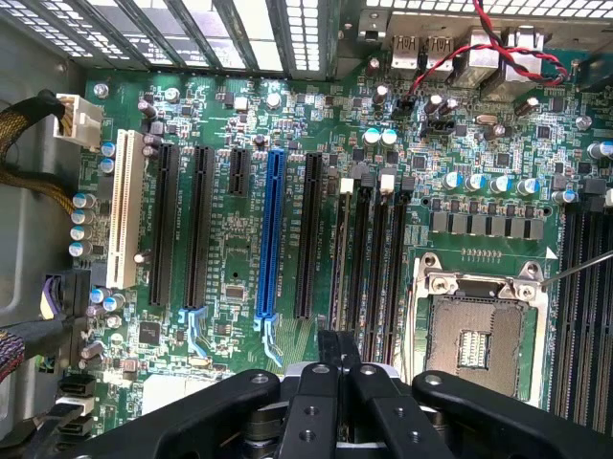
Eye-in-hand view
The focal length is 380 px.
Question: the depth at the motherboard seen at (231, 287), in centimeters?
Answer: 21.3

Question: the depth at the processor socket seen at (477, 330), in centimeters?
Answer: 20.5

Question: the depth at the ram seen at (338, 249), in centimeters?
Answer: 20.9

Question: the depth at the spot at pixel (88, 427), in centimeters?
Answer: 21.3

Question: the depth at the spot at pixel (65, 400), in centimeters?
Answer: 21.0

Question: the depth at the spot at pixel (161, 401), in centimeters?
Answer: 20.9

